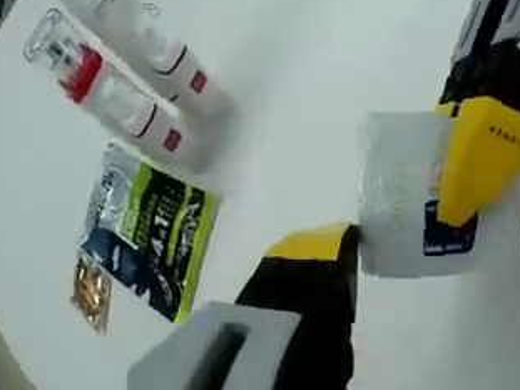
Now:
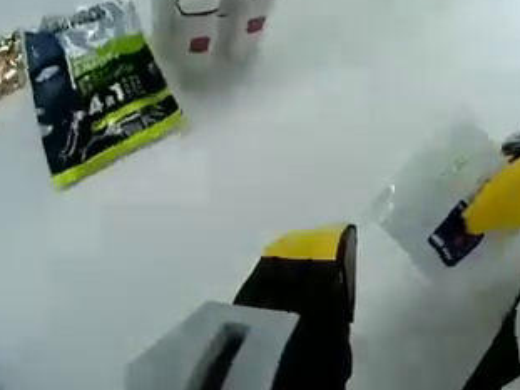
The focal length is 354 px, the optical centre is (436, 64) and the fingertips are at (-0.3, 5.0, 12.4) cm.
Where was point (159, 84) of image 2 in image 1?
[180, 187]
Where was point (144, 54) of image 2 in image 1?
[156, 176]
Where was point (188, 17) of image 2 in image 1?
[144, 135]
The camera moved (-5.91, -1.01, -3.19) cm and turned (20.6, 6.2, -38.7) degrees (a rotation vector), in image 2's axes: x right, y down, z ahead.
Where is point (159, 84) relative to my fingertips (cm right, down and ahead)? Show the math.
Same point in image 1: (180, 187)
Lens distortion: too large to triangulate
Estimated depth ≈ 19.8 cm
Right of the camera ≈ -20.0 cm
Down from the camera ≈ 1.5 cm
From the fingertips = (right, down, depth) - fingertips = (-20.0, 1.5, 19.8) - (-0.3, 5.0, 12.4) = (-19.7, -3.5, 7.4) cm
Between the fingers? no
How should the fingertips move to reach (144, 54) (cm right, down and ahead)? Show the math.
Same point in image 1: (156, 176)
Lens distortion: too large to triangulate
Estimated depth ≈ 20.2 cm
Right of the camera ≈ -22.3 cm
Down from the camera ≈ -0.8 cm
From the fingertips = (right, down, depth) - fingertips = (-22.3, -0.8, 20.2) - (-0.3, 5.0, 12.4) = (-22.0, -5.8, 7.8) cm
Between the fingers? no
